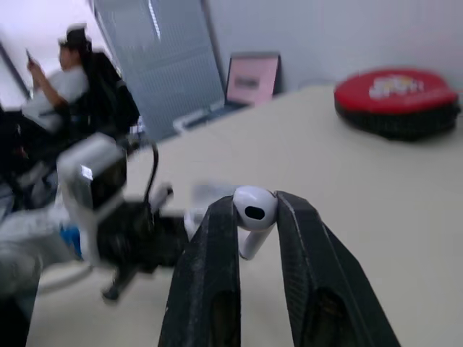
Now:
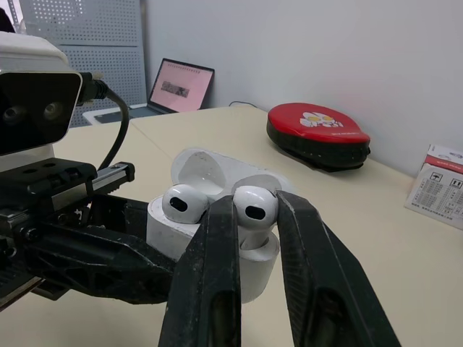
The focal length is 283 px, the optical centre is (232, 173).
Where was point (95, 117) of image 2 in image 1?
[182, 124]
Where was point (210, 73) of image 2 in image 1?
[276, 59]
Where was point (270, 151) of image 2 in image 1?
[341, 130]
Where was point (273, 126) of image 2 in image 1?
[340, 105]
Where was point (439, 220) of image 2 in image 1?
out of view
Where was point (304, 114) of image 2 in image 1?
[374, 84]
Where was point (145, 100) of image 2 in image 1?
[223, 97]
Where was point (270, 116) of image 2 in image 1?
[336, 94]
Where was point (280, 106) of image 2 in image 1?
[346, 81]
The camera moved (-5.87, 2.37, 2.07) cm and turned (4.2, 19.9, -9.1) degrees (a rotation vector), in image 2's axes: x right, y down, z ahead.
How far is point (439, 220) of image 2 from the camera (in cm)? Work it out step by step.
Same point in image 1: out of view, so can't triangulate
Depth by eye: about 43.3 cm
